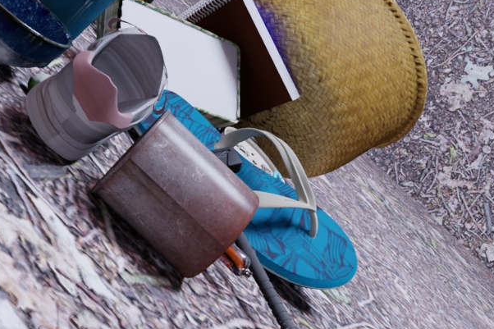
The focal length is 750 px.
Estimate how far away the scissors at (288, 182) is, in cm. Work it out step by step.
Opposite edges: (279, 178), (292, 290)
Physical size across the line of sight: about 12.6 cm
Size in the image = sqrt((292 - 279)^2 + (290 - 178)^2) = 113 px
Distance from the camera = focal length * physical size / size in the image = 750 * 12.6 / 113 = 83.6 cm
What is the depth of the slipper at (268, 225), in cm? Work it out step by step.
Opposite edges: (148, 116), (346, 283)
Physical size across the line of sight: about 27.0 cm
Size in the image = sqrt((346 - 148)^2 + (283 - 116)^2) = 259 px
Distance from the camera = focal length * physical size / size in the image = 750 * 27.0 / 259 = 78.2 cm
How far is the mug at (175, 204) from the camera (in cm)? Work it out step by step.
Opposite edges: (129, 147), (232, 244)
Physical size across the line of sight: about 11.6 cm
Size in the image = sqrt((232 - 129)^2 + (244 - 147)^2) = 141 px
Distance from the camera = focal length * physical size / size in the image = 750 * 11.6 / 141 = 61.7 cm
